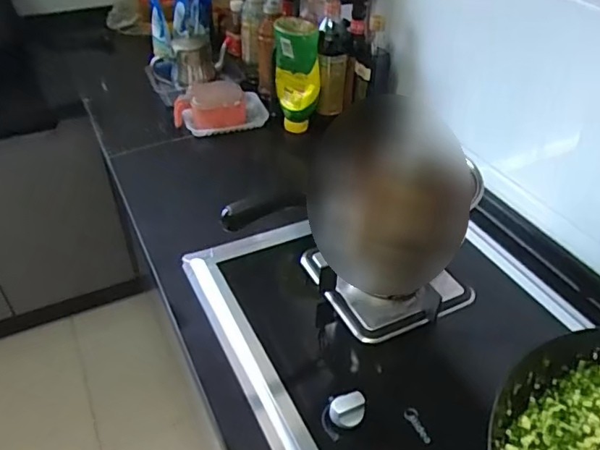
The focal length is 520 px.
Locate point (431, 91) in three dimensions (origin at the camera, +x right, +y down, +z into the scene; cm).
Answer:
(25.5, -26.0, 100.9)

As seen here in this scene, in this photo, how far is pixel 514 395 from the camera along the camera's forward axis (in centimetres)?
49.6

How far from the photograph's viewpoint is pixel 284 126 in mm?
1177

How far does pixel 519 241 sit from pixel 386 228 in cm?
32.4

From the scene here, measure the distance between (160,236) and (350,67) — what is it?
23.41 inches

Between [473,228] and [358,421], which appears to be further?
[473,228]

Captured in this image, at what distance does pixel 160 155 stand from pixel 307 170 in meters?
0.338

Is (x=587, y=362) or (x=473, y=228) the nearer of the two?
(x=587, y=362)

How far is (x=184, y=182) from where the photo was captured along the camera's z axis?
1252 mm

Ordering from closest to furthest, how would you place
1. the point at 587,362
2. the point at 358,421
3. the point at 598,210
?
1. the point at 587,362
2. the point at 358,421
3. the point at 598,210

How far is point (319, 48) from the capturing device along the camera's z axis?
1.063 m

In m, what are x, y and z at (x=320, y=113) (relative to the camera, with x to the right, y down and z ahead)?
(0.044, -0.246, 1.142)

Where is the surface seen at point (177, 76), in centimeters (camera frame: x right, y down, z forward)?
(-29.9, -36.4, 126.9)

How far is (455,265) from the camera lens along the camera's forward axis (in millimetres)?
882

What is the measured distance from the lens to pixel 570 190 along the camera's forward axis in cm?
82.3

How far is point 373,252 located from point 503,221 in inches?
13.08

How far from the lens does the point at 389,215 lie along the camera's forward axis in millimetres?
679

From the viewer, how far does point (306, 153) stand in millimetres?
1205

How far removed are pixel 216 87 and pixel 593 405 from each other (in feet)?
3.091

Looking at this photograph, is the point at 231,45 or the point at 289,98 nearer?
the point at 289,98

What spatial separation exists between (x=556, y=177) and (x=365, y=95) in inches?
16.95

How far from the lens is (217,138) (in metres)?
1.247

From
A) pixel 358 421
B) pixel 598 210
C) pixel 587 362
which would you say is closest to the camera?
pixel 587 362
